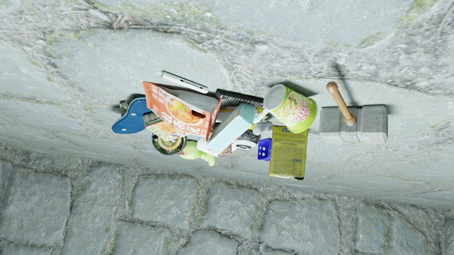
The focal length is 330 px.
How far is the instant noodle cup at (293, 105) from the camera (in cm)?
80.1
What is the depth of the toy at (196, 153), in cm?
157.2
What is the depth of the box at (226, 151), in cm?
137.8
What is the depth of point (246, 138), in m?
1.218
